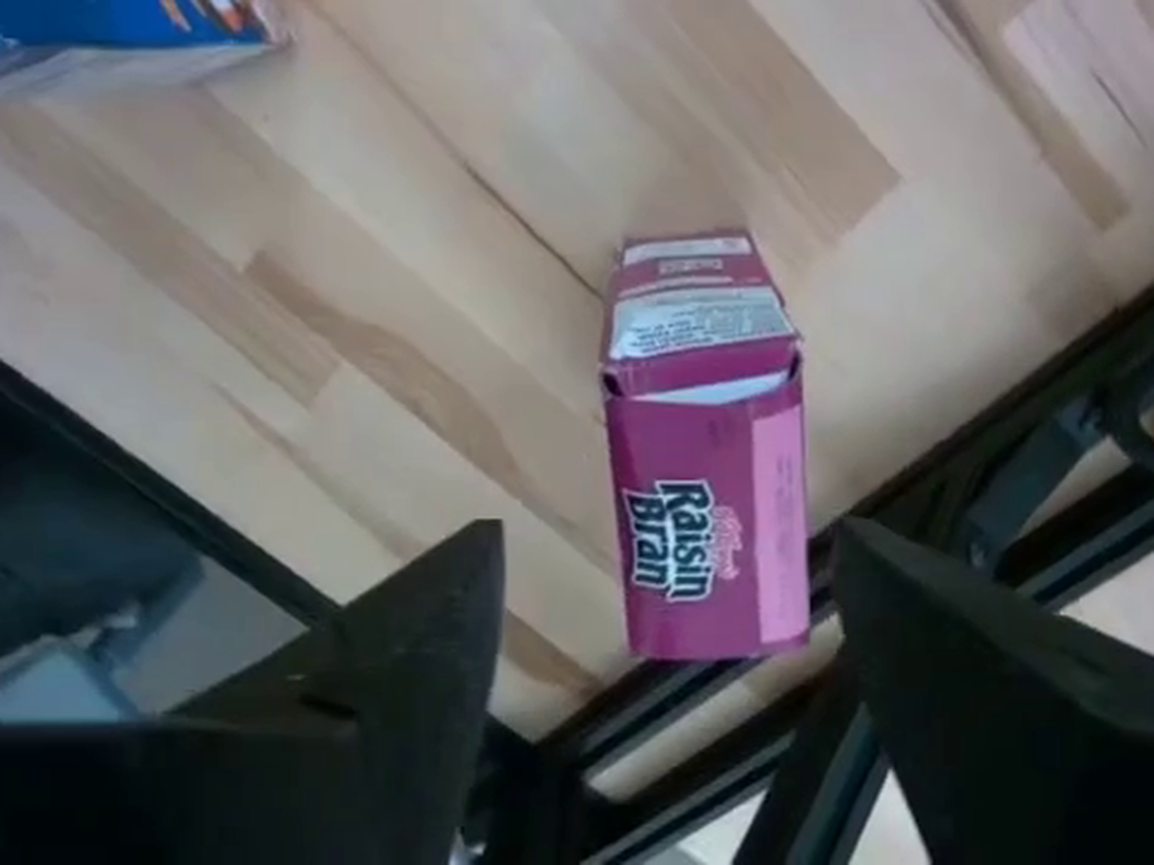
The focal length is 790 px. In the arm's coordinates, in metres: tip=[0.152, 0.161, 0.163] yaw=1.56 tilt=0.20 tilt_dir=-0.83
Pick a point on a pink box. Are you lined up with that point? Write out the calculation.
Pink box: pixel (705, 443)
Where the gripper would land: (704, 413)
Offset right in the picture ≈ 0.001 m
Offset up in the picture ≈ -0.006 m
Picture right, in the arm's axes = (cos(yaw), sin(yaw)) = (cos(1.56), sin(1.56)) = (0.011, 1.000)
Picture up, in the arm's axes = (-sin(yaw), cos(yaw)) = (-1.000, 0.011)
Move = offset right * picture right + offset up * picture up = 0.001 * (0.011, 1.000) + (-0.006) * (-1.000, 0.011) = (0.006, 0.001) m
Goal = tip + move = (0.152, 0.161) + (0.006, 0.001) = (0.158, 0.162) m
Length of the move = sqrt(0.006^2 + 0.001^2) = 0.006 m
Lined up (within 0.02 m)? 0.006 < 0.02, so yes
